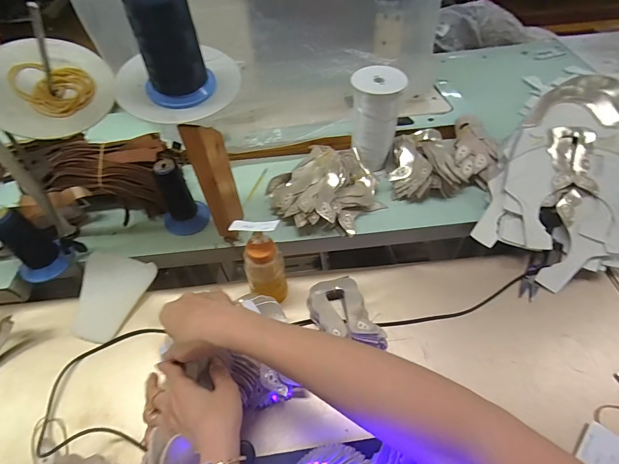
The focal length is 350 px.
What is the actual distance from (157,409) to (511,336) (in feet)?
1.451

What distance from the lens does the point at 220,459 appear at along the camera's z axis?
302mm

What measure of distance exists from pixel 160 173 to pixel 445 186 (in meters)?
0.421

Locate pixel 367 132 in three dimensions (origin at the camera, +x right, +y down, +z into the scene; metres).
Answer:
(0.092, -0.159, 0.556)

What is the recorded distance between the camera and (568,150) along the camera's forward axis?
531mm

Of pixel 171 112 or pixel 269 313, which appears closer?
pixel 171 112

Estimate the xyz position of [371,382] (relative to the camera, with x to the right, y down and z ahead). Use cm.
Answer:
(4.4, 10.6, 24.7)

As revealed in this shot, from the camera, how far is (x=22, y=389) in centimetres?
43.9

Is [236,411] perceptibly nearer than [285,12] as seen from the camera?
Yes

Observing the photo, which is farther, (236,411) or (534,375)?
(534,375)

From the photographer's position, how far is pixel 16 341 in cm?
47.8

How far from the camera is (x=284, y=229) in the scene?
54.2 centimetres

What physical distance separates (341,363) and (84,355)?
385 mm

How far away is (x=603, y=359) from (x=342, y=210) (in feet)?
1.242

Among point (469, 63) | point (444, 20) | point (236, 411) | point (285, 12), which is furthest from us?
point (444, 20)

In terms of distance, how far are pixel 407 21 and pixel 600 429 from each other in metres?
0.651

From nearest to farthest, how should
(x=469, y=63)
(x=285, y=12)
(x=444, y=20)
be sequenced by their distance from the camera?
(x=285, y=12)
(x=469, y=63)
(x=444, y=20)

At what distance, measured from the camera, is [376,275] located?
1.705 feet

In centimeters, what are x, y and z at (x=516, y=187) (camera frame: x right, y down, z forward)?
(30.6, -6.6, 51.8)

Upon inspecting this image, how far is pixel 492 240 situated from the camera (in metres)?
0.513

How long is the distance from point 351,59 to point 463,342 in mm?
476

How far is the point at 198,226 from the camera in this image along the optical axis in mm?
545

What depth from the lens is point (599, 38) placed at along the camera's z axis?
87.1cm
